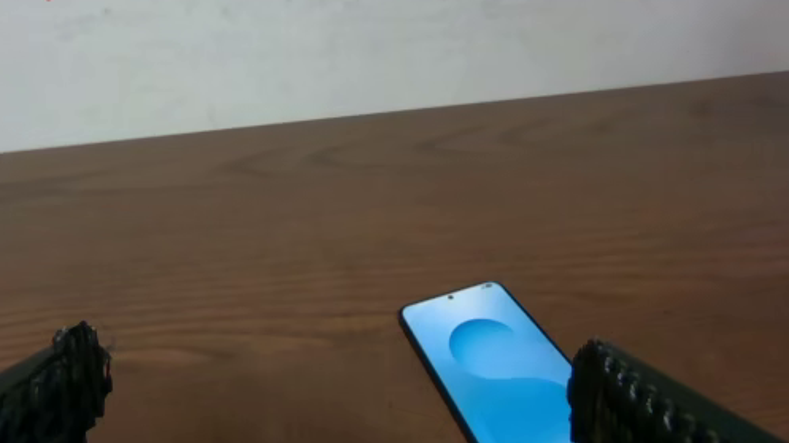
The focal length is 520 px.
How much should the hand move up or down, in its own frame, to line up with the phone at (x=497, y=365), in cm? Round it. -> 15 cm down
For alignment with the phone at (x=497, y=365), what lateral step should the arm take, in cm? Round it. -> 9 cm to the right
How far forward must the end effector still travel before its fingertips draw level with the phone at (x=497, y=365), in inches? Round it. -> 6 in
